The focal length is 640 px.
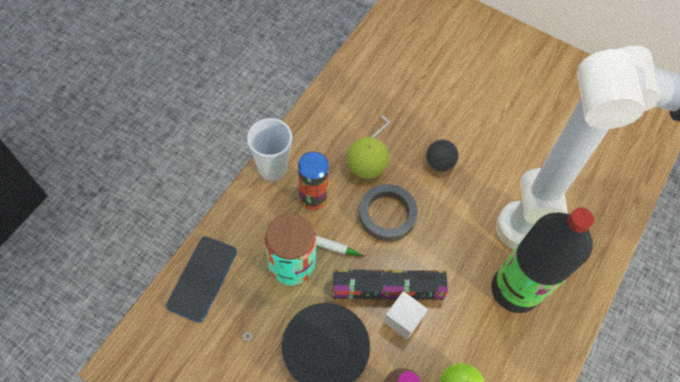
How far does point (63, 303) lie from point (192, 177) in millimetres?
579

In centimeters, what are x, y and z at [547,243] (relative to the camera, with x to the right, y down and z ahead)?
(29.3, 7.5, 90.7)

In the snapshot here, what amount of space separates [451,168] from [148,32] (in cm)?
169.3

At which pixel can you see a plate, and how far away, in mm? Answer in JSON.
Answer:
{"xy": [325, 347], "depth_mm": 1076}

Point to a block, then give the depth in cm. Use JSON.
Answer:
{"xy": [405, 315], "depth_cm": 106.0}

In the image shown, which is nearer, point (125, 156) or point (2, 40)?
point (125, 156)

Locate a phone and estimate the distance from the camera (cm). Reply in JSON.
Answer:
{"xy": [201, 279], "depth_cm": 111.5}

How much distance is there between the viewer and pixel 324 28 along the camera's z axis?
2.526 m

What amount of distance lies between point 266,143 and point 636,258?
4.935 ft

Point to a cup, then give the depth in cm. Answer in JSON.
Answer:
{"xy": [270, 143], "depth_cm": 120.1}

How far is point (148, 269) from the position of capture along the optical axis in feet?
6.743

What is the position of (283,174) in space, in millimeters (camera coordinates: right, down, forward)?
(-107, -32, 1209)

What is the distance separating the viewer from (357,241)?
1168 millimetres

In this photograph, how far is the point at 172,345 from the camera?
107.0 centimetres

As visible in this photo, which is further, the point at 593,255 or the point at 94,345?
the point at 94,345

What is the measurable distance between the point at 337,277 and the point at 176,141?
1356mm

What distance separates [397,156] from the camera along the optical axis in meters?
1.251

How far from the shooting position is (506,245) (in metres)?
1.177

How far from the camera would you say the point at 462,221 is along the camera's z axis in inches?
47.06

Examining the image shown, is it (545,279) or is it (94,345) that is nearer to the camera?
(545,279)

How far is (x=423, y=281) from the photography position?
1.090 metres
